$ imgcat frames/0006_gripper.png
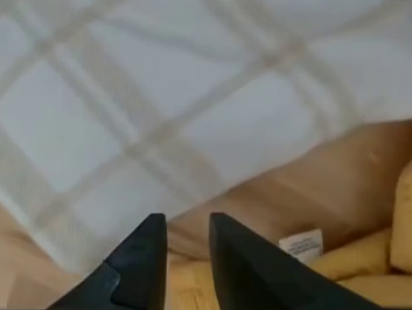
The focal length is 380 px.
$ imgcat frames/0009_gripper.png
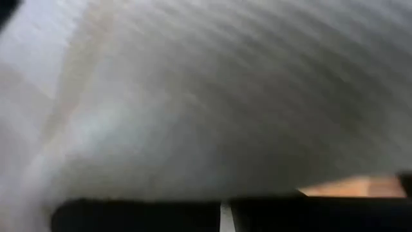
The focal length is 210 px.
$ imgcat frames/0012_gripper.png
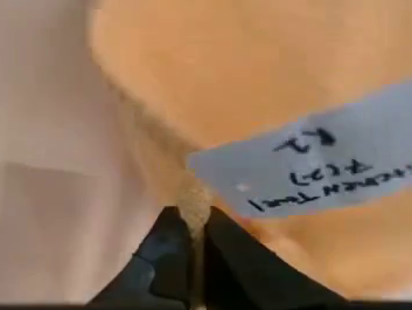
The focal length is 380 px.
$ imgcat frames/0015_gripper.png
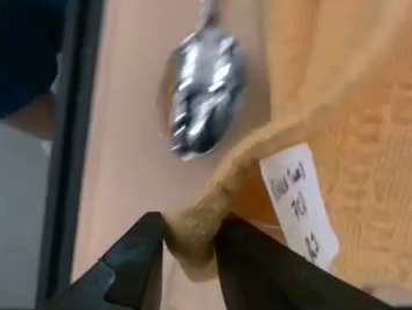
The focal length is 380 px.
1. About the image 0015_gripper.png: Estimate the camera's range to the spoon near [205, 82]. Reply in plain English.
Somewhere near 14.7 cm.
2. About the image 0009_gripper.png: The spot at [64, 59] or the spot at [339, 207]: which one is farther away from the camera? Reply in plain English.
The spot at [64, 59] is farther.
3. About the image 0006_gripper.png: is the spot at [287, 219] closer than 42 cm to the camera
Yes
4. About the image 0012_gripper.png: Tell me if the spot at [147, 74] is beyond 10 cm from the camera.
Yes
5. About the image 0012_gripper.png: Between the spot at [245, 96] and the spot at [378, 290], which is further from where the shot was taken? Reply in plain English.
The spot at [378, 290] is the farther one.
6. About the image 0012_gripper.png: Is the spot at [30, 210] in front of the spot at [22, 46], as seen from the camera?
No
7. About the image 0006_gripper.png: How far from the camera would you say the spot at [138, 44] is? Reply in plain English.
The spot at [138, 44] sits about 15.3 cm away.
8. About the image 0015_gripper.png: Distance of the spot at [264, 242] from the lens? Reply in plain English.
The depth is 8.4 cm.
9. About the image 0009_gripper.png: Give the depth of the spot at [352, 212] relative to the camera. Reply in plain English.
It's roughly 3.6 cm from the lens.
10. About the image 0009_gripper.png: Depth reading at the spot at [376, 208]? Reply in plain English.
3.6 cm.
